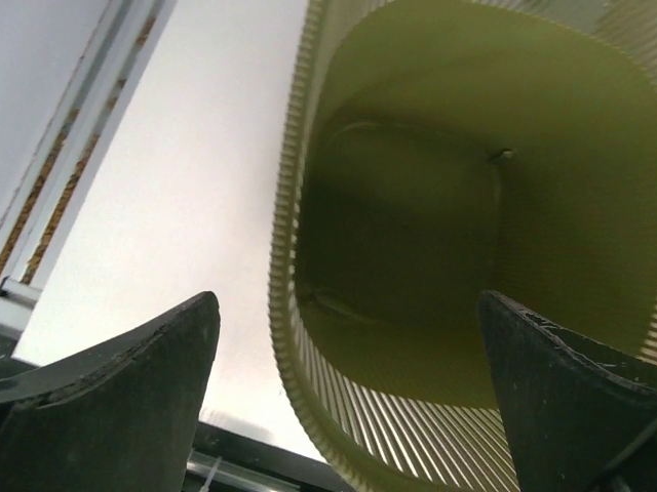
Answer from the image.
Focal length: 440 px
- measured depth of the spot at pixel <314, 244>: 42.5cm
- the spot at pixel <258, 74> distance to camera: 42.6cm
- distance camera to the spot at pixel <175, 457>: 11.3cm
